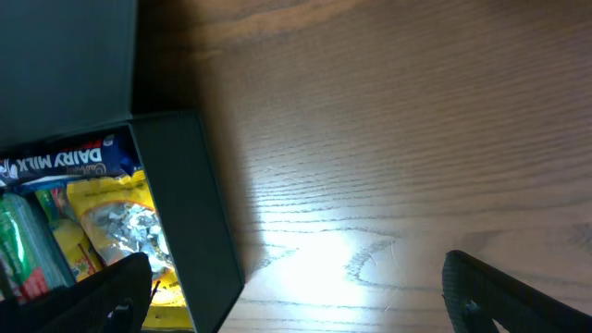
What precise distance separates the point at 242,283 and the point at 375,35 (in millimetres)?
253

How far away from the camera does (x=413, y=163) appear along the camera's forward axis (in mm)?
232

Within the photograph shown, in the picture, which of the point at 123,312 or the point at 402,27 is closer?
the point at 123,312

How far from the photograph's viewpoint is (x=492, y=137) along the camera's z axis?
21.4 cm

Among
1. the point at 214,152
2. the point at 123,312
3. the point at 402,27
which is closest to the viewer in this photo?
the point at 123,312

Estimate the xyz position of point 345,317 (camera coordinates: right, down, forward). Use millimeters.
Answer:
(50, 145, 284)

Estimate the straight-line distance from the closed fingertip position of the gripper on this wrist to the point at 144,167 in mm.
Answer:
143

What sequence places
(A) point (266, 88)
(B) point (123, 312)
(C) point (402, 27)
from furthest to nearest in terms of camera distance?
(A) point (266, 88), (C) point (402, 27), (B) point (123, 312)

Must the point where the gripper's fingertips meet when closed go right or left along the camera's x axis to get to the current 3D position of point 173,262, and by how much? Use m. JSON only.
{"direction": "left", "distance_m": 0.084}

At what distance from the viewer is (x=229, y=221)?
0.939ft

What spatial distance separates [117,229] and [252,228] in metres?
0.115

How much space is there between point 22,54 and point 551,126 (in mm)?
397

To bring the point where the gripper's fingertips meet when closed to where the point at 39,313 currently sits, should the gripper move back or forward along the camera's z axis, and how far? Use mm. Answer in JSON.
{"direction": "back", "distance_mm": 35}

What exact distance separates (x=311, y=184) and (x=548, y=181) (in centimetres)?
17.3

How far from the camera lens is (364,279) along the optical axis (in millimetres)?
268

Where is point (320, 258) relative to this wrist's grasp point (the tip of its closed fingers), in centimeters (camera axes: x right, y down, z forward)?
(2.5, 5.0, 17.8)

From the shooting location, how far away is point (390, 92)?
0.222m

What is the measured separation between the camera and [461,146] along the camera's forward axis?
22.0 cm

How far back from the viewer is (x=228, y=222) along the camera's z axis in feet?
0.939

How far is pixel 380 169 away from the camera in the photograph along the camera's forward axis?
239 mm

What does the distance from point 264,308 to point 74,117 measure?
0.780 ft

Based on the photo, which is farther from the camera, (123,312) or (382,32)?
(382,32)

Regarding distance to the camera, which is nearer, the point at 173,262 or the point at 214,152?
the point at 173,262

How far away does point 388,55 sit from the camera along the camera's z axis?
0.216m

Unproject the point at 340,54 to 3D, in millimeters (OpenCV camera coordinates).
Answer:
(36, -83, 224)

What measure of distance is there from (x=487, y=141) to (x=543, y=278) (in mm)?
120

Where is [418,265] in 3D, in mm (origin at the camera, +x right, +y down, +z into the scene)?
(106, 85, 253)
